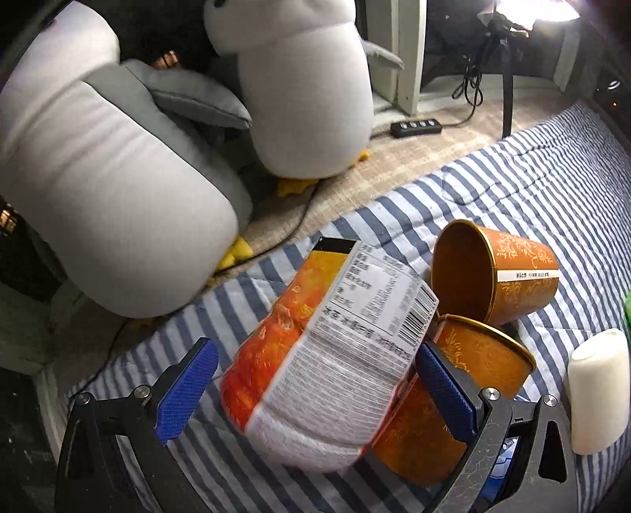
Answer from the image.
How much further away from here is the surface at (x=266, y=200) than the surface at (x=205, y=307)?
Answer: Depth difference is 5.8cm.
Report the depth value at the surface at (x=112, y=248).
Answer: Depth: 8.4cm.
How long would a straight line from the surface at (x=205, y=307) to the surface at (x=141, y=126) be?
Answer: Around 12.7cm.
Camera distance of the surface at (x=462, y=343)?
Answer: 9.7cm or so.
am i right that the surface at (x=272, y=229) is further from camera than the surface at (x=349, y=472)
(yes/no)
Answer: Yes.
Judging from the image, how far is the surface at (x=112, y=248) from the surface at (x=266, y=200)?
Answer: About 15.2cm, straight-line.
